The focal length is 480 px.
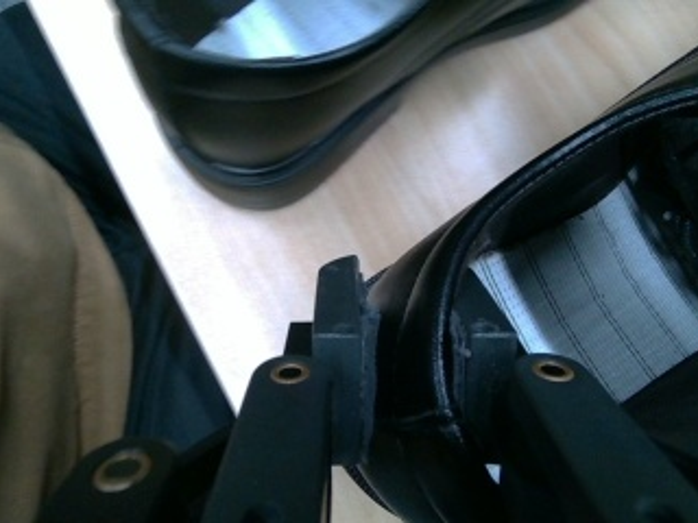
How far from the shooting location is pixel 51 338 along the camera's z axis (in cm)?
23.5

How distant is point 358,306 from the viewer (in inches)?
3.36

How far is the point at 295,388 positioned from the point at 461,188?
6.60 inches

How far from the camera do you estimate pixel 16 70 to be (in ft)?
0.992

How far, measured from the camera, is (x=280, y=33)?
18.8cm

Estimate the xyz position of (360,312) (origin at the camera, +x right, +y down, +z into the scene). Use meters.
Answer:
(0.002, 0.009, 0.085)

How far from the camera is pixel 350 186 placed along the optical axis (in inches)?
8.55

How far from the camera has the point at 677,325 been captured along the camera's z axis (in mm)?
207

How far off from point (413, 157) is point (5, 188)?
0.205 meters

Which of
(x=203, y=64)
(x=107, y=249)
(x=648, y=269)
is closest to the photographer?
(x=203, y=64)

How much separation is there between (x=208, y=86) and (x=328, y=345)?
0.295 ft

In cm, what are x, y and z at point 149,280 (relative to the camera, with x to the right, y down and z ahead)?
(-12.2, 1.1, 28.9)

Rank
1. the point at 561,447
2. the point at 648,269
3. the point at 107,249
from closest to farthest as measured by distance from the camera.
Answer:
the point at 561,447
the point at 648,269
the point at 107,249

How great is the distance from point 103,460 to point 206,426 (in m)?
0.238

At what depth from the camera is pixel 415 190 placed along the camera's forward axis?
0.709ft

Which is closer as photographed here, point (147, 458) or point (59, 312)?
point (147, 458)

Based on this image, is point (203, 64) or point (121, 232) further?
point (121, 232)

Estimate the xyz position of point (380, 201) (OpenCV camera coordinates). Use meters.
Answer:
(0.014, -0.027, 0.216)

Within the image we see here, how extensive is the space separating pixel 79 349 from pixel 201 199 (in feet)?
0.384

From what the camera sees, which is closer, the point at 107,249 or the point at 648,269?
the point at 648,269

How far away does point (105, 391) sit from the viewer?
0.265 metres

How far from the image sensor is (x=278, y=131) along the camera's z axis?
151mm

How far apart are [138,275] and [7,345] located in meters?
0.085
